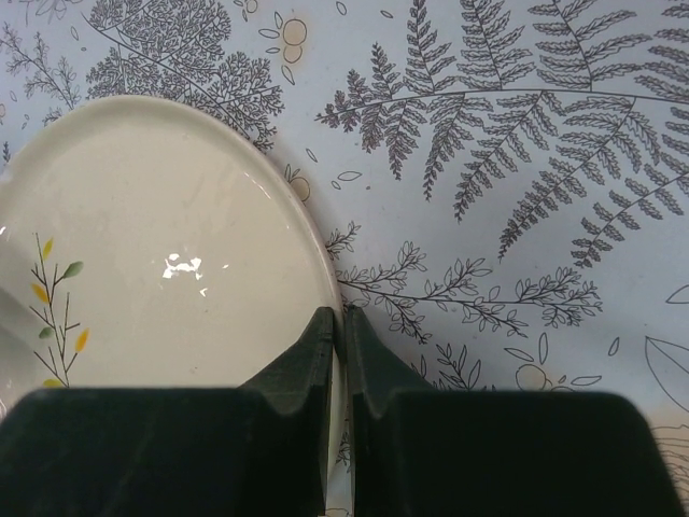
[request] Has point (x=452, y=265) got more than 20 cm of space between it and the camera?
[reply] no
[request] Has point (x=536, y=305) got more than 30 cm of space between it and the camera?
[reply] no
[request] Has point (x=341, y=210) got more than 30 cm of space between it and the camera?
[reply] no
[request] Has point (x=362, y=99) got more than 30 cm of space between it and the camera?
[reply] no
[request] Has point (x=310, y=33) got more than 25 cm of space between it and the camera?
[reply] no
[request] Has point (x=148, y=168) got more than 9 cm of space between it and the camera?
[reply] yes
